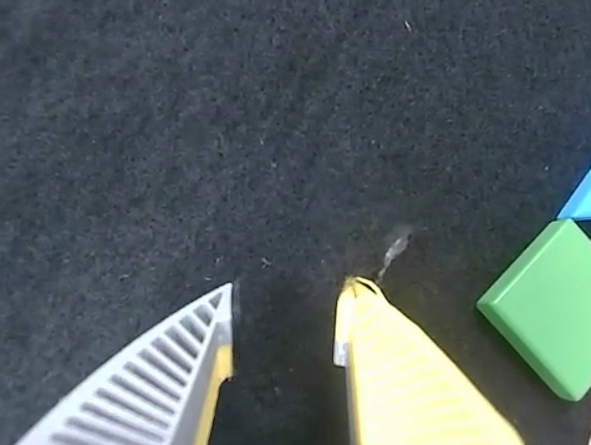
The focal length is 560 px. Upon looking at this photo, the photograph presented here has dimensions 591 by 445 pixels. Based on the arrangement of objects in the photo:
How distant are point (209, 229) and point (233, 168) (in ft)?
0.056

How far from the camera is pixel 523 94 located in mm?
167

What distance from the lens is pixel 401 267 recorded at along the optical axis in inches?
6.00

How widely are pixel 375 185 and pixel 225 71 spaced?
50mm

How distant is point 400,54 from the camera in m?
0.161

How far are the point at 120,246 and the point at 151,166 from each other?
2.2 centimetres

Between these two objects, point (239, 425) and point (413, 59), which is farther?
point (413, 59)

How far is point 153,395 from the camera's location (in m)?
0.094

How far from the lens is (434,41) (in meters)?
0.164

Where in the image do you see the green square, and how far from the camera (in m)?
(564, 304), 0.153 m

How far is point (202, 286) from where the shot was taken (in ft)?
0.462

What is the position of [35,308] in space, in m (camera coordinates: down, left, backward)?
(0.020, 0.062, -0.132)

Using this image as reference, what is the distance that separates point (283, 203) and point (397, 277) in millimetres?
36

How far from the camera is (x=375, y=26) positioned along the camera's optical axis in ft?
0.528

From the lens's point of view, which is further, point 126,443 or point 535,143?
point 535,143

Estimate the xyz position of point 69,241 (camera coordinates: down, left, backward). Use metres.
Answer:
(0.005, 0.055, -0.136)

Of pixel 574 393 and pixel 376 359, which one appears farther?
pixel 574 393

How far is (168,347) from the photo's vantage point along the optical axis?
10.6 centimetres
